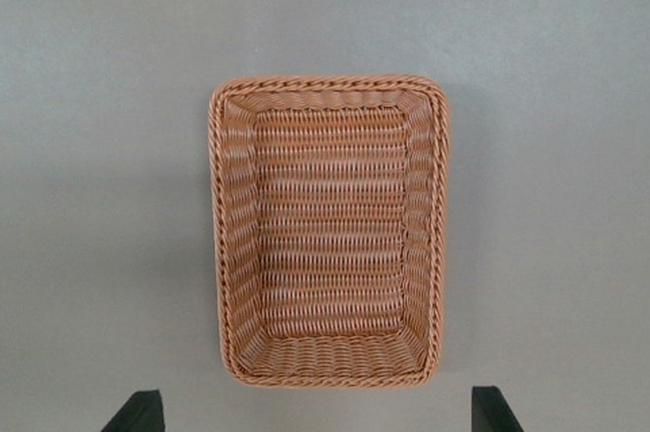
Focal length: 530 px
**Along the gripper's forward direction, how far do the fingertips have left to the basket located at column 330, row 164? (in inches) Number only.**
17.4

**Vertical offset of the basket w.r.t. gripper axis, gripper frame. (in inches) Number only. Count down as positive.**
-2.3

